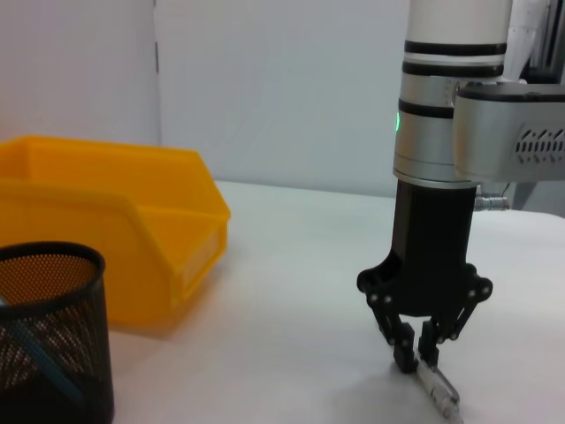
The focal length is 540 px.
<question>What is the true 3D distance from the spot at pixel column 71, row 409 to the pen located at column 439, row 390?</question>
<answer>~23.1cm</answer>
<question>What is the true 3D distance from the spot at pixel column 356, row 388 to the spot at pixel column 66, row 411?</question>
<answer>~18.7cm</answer>
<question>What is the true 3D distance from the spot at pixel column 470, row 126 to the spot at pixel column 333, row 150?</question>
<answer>~52.8cm</answer>
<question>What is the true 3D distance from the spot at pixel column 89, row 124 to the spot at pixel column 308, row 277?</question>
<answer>~34.7cm</answer>
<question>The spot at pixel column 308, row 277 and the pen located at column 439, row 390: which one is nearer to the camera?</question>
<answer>the pen located at column 439, row 390</answer>
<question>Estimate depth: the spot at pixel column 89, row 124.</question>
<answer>~67.2cm</answer>
